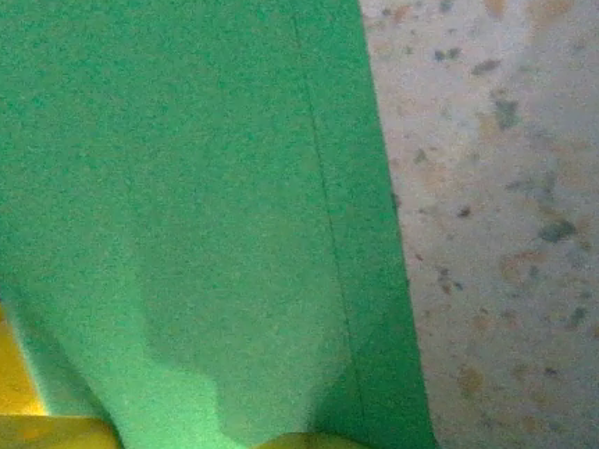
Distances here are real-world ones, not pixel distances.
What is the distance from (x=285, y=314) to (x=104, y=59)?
44 mm

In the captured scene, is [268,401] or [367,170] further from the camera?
[268,401]

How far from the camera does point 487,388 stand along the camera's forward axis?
0.202 ft

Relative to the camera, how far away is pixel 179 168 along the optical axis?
7.7 centimetres

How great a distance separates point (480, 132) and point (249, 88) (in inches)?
1.12

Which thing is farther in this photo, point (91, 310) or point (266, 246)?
point (91, 310)

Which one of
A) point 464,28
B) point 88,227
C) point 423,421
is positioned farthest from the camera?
point 88,227

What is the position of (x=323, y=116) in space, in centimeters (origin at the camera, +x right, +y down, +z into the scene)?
(0.3, -1.2, 6.3)

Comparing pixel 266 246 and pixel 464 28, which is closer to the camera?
pixel 464 28

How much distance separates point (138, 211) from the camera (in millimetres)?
85

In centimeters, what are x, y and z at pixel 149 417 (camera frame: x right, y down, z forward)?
(-2.8, 3.6, 10.0)

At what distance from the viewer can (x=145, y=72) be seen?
0.075m

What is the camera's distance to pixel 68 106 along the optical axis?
0.085 meters

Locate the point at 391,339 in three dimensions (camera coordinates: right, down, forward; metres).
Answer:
(0.012, 0.015, 0.069)

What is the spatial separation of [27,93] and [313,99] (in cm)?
5.2

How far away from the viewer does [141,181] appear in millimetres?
82

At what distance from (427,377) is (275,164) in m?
0.033

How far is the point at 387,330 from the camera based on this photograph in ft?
0.225

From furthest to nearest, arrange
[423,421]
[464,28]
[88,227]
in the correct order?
[88,227], [423,421], [464,28]

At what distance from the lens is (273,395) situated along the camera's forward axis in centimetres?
8.3

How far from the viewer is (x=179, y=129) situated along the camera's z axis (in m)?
0.075

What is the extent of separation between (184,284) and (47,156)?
0.031m
